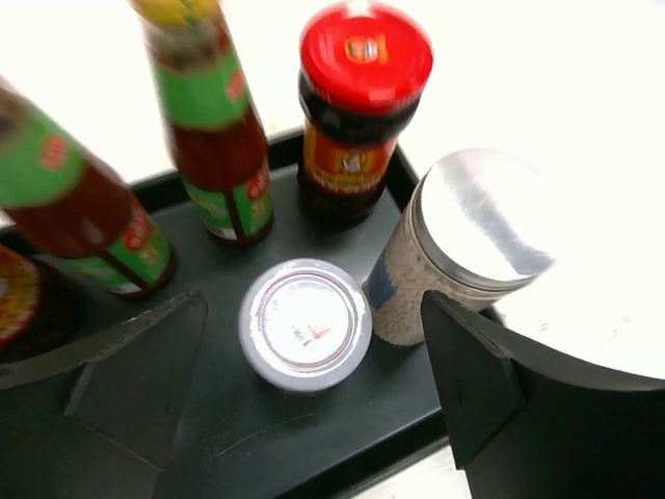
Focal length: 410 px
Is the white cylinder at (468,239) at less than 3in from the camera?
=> Nope
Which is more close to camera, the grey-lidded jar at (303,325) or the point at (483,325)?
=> point at (483,325)
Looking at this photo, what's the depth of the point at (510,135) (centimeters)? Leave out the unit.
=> 35.2
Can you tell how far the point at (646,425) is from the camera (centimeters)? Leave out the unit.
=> 4.8
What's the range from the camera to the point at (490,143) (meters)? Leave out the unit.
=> 0.348
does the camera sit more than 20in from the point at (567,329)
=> Nope
